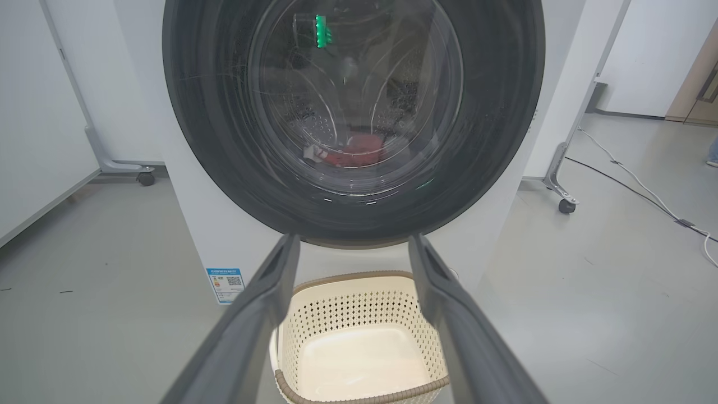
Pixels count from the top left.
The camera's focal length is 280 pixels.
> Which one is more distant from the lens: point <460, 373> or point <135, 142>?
point <135, 142>
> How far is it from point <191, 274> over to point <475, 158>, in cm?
~69.0 cm
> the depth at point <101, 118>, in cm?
~92.0 cm
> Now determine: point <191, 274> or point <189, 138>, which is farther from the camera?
point <191, 274>
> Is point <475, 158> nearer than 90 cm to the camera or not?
yep
